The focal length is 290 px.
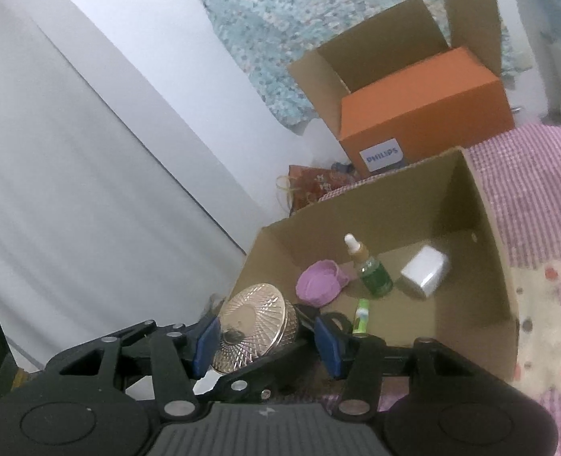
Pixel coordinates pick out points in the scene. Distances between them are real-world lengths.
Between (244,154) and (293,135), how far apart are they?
0.432m

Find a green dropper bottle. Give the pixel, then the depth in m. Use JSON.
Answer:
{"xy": [370, 272], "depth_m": 0.318}

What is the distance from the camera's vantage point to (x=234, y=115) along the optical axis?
1226 millimetres

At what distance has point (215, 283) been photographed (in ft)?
4.589

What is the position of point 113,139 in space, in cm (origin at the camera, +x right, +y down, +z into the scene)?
(-70.3, -39.0, 109.5)

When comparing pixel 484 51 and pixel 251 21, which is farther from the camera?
pixel 251 21

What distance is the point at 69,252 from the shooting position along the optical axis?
0.909m

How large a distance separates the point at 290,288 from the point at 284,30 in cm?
122.6

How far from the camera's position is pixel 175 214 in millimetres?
1280

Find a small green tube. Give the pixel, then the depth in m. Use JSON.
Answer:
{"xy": [361, 316], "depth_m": 0.326}

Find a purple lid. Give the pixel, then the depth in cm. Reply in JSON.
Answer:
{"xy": [320, 284], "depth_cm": 42.6}

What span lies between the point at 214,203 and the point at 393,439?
50.16 inches

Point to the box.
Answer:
[486, 217]

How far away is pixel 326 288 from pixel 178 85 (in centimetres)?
99.4

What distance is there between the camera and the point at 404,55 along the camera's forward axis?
0.804 m

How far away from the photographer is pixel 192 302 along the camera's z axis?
4.249ft

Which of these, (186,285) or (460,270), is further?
(186,285)

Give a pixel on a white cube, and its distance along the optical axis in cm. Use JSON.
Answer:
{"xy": [426, 272], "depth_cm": 29.5}

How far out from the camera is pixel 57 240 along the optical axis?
879 mm

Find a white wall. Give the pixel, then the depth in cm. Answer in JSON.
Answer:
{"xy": [179, 84], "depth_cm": 102.5}

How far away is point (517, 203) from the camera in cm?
29.4

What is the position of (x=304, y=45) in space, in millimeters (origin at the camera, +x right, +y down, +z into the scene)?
(116, -840, 1185)

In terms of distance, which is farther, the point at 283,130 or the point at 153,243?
the point at 283,130
